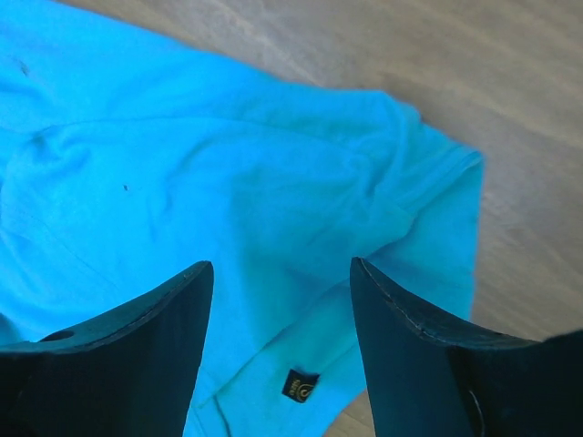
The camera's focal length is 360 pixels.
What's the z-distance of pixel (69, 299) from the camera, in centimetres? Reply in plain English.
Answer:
The camera is separated from pixel (69, 299) by 23.0cm.
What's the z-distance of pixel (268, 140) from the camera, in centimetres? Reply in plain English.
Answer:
The camera is separated from pixel (268, 140) by 17.2cm.
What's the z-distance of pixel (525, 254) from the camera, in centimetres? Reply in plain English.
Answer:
The camera is separated from pixel (525, 254) by 16.3cm.
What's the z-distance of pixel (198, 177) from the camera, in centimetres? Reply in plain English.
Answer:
The camera is separated from pixel (198, 177) by 18.8cm.
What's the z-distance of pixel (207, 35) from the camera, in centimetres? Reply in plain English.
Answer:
The camera is separated from pixel (207, 35) by 17.3cm.
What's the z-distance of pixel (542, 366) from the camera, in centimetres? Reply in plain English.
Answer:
The camera is separated from pixel (542, 366) by 3.9cm.
